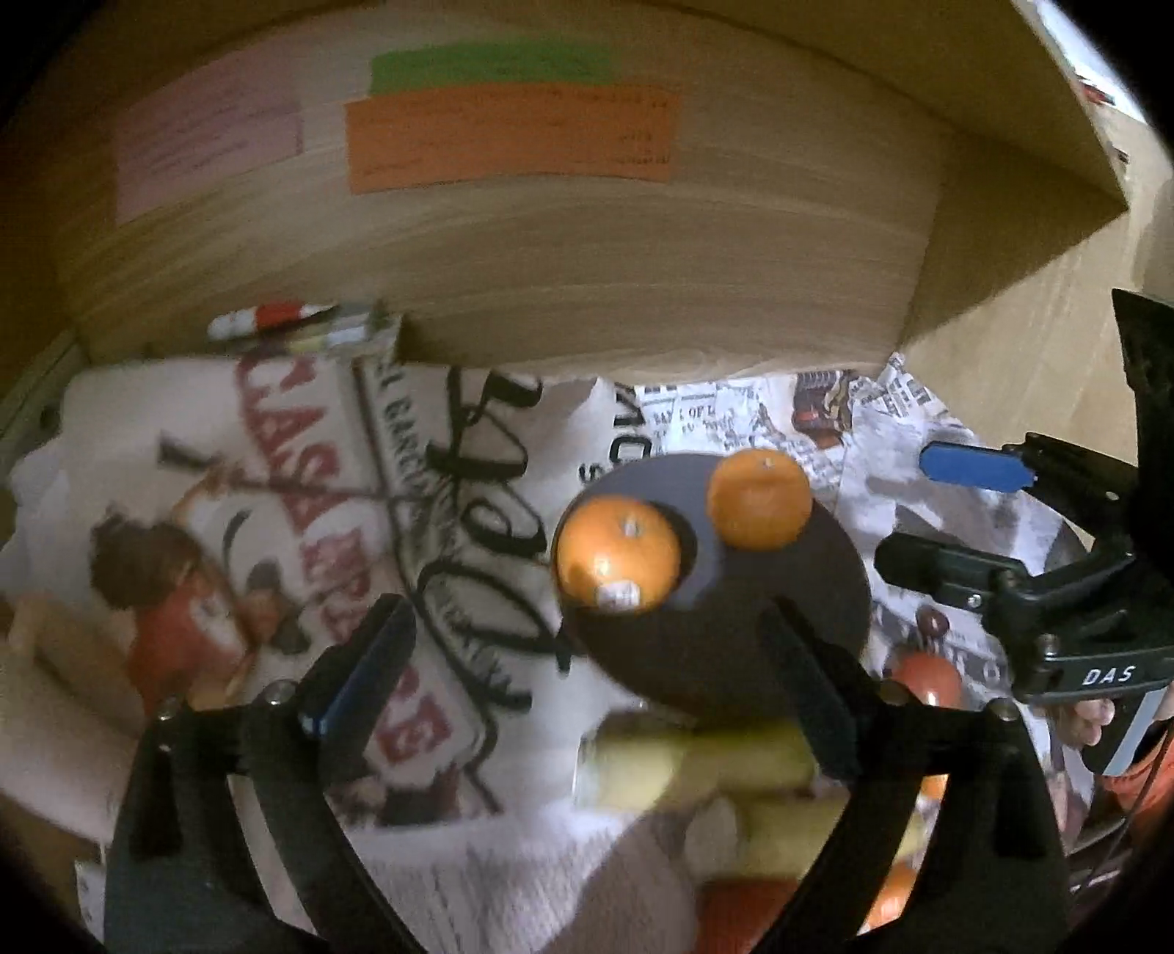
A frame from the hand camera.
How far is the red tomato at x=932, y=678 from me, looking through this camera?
16.6cm

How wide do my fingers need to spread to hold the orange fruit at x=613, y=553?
6.2cm

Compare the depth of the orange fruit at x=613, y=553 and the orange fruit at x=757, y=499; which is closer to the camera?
the orange fruit at x=613, y=553

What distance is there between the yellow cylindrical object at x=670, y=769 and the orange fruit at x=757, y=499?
15.5cm

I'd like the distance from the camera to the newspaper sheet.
17.7cm

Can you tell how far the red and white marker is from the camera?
21.0cm

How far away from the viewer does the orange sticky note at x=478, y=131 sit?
20.5cm

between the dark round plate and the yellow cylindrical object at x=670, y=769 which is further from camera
the dark round plate

